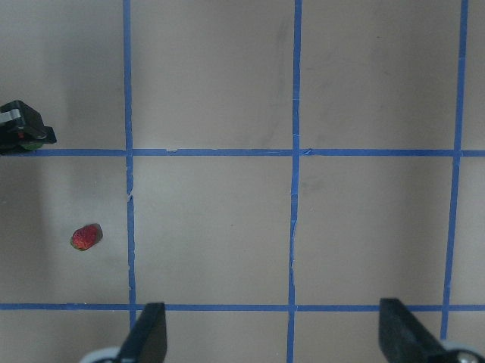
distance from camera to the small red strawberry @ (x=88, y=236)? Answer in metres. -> 0.506
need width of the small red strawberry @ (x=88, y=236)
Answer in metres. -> 0.030
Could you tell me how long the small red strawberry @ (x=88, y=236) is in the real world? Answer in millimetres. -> 45
